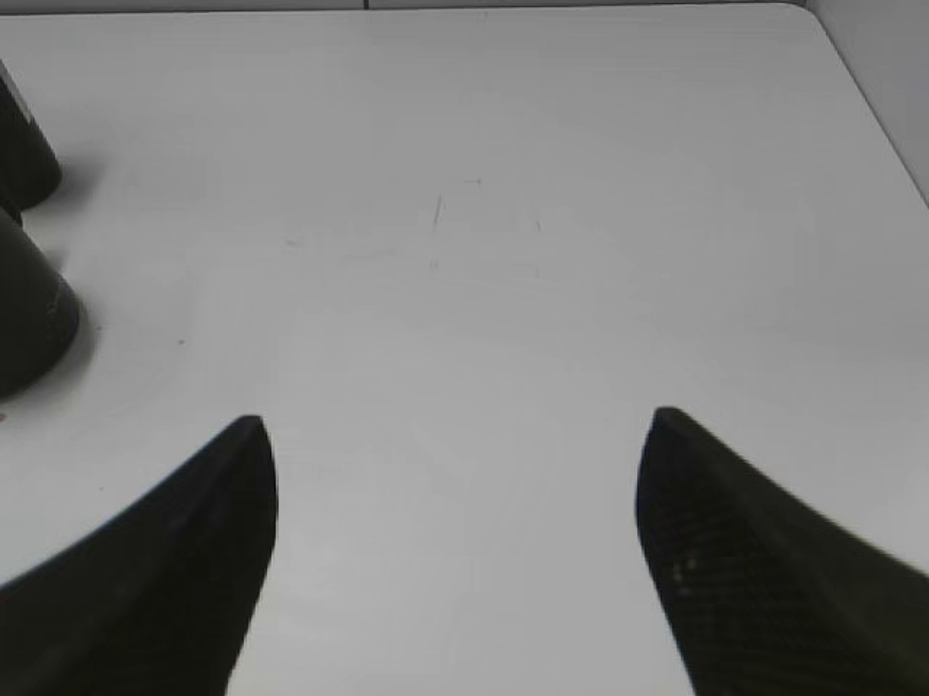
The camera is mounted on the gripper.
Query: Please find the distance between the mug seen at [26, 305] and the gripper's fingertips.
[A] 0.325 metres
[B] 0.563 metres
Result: A
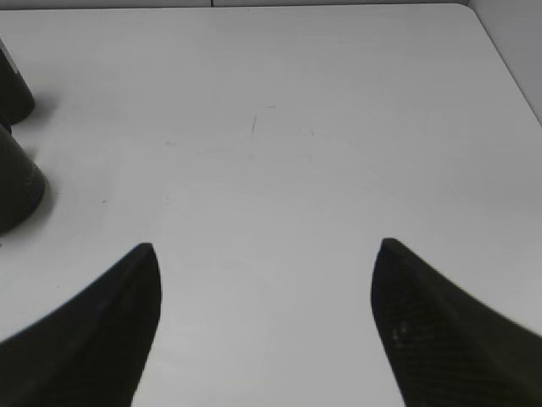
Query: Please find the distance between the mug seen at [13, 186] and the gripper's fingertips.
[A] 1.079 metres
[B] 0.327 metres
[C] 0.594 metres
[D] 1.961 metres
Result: B
